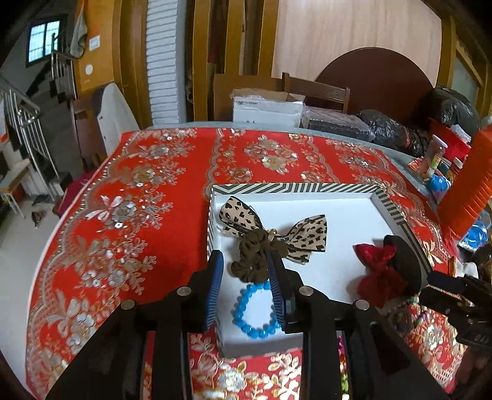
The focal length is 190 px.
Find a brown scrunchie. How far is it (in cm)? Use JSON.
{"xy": [251, 262], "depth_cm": 20.2}
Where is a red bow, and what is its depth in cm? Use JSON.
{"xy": [379, 271], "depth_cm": 20.2}
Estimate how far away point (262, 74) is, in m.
0.83
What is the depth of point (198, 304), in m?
0.07
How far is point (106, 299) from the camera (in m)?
0.17
